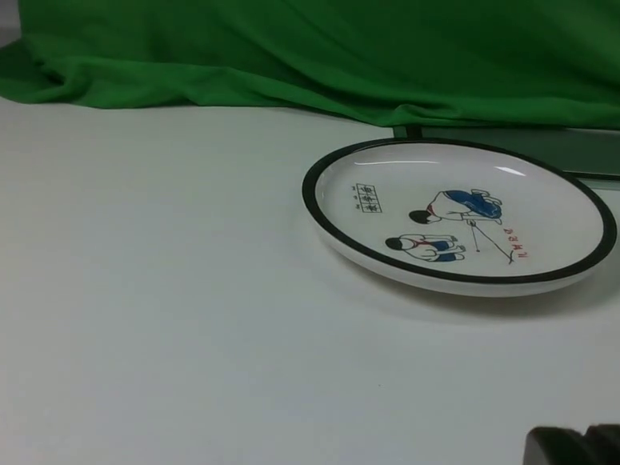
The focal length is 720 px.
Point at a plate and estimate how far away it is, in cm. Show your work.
Location: (462, 218)
Edge pixels: (303, 195), (615, 240)
Apparent span = √((615 - 303)² + (240 - 195)²) = 315 px
Physical span ≈ 18.2 cm
Depth = focal length · physical span / apparent span = 720 · 18.2 / 315 = 41.6 cm
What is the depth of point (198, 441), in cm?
30.1
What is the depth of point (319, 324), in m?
0.37
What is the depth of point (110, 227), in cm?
43.9
